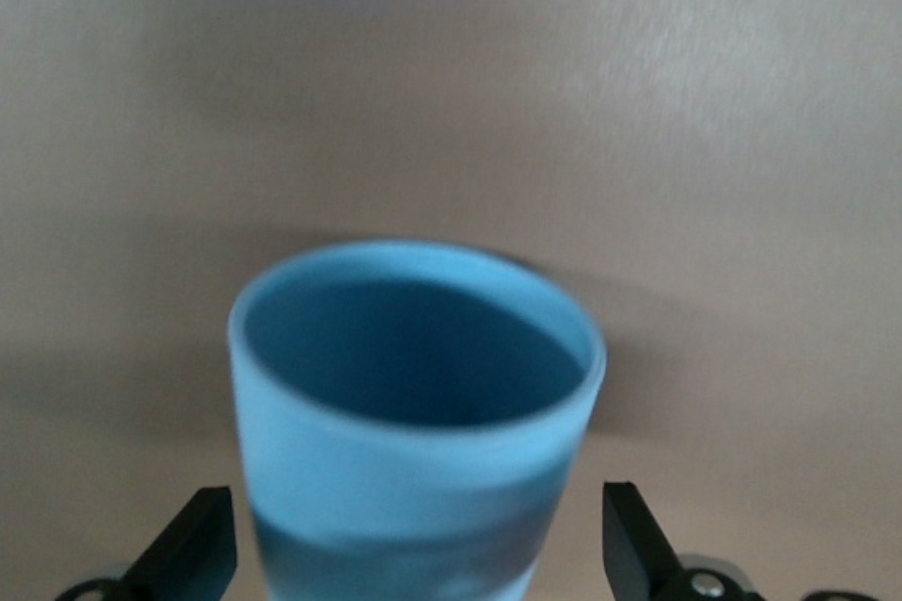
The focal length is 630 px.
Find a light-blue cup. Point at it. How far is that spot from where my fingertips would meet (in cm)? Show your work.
Where the fingertips would meet: at (419, 494), depth ≈ 16.4 cm
Light-blue cup: at (418, 378), depth ≈ 17.6 cm
Ahead = object depth − fingertip depth = 17.6 − 16.4 = 1.2 cm
Right of the fingertips ≈ -0.1 cm
Down from the fingertips ≈ -2.9 cm
Distance = √(ahead² + right² + down²) = √(1.2² + (-0.1)² + (-2.9)²) = 3.1 cm
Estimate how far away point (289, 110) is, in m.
0.156
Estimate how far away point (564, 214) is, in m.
0.162
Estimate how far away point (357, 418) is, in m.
0.173
